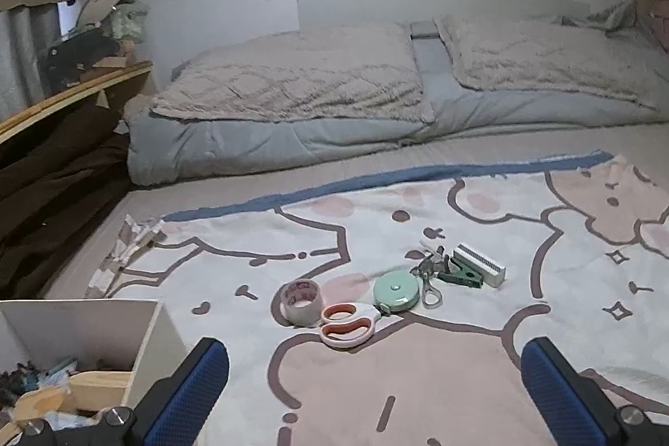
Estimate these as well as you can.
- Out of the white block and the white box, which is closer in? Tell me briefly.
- the white box
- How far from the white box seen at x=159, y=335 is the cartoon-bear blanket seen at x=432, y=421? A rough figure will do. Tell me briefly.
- roughly 22 centimeters
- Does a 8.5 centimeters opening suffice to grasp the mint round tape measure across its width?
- Yes
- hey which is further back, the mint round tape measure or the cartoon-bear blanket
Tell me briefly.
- The mint round tape measure, I'd say.
